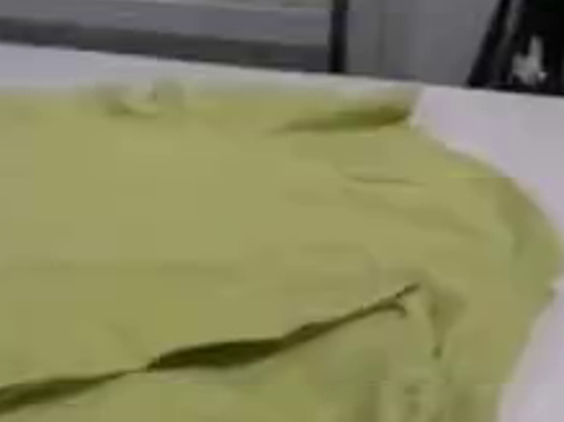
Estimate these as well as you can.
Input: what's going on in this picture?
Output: a yellow-green garment, probably a shirt, is spread out with some folds on a white surface.
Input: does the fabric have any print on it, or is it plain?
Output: it looks plain, with just some creases and folds and no visible print.
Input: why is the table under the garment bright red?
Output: it's not red, it's white.
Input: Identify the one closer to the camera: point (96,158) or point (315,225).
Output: point (315,225)
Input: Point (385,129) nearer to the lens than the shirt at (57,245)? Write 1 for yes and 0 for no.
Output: 0
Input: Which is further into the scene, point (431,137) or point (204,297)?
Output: point (431,137)
